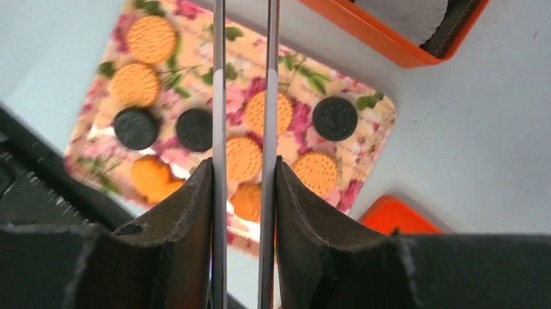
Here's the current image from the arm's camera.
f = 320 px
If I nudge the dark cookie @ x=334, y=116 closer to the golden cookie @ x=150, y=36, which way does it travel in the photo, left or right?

Left

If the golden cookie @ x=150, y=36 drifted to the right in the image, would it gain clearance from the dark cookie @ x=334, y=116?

No

